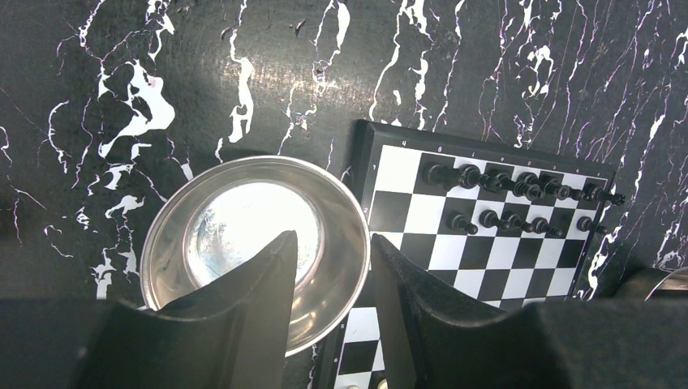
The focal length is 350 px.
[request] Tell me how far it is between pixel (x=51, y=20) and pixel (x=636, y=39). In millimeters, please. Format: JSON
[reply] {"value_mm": 459}
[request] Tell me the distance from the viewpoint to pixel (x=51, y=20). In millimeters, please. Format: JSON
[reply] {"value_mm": 179}
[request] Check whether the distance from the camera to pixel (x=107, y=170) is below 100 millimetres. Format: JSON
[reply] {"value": false}
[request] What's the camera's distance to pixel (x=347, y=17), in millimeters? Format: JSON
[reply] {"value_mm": 231}
